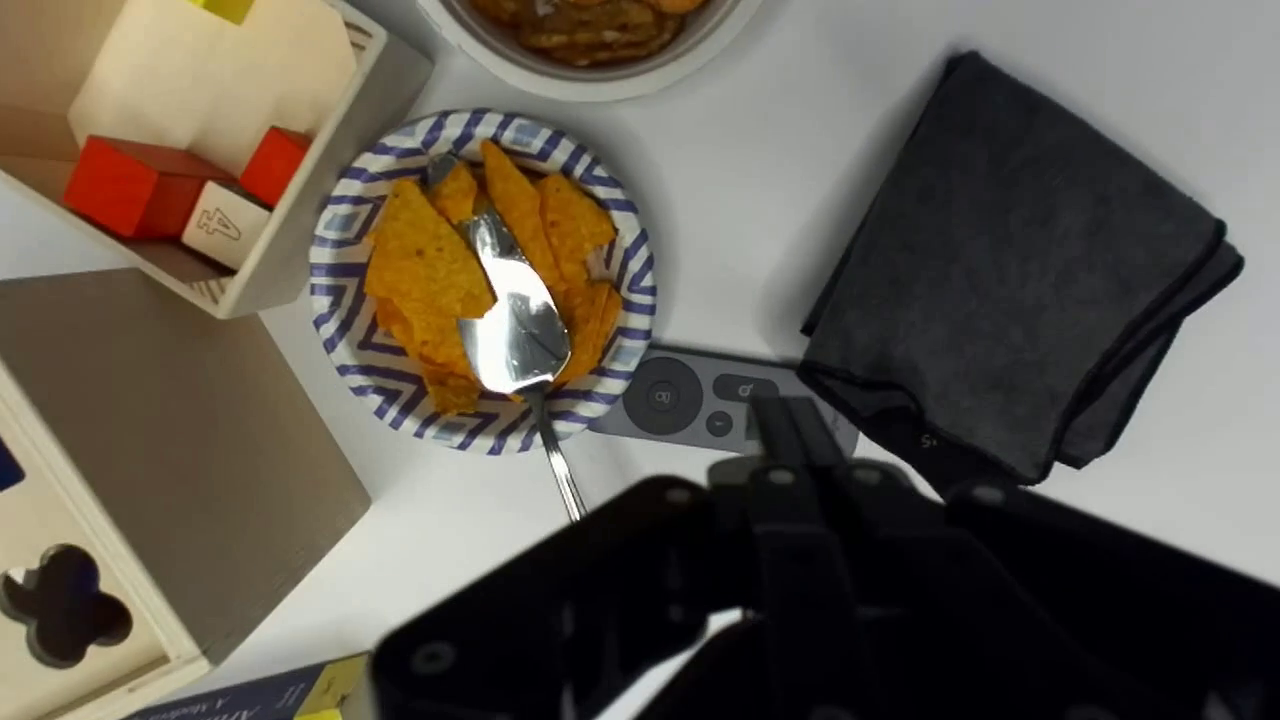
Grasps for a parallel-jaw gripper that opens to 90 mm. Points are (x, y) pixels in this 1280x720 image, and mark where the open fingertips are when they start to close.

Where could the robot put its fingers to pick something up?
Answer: [[372, 192], [491, 210]]

